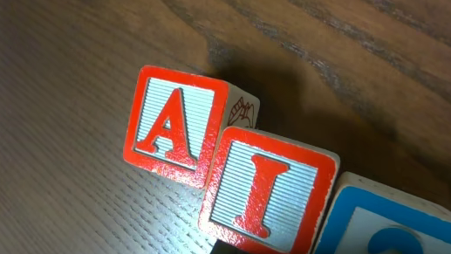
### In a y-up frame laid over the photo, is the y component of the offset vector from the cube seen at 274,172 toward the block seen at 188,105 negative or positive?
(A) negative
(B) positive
B

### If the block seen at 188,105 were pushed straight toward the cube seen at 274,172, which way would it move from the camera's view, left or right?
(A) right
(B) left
A

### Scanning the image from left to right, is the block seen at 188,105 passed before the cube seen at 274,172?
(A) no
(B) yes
B

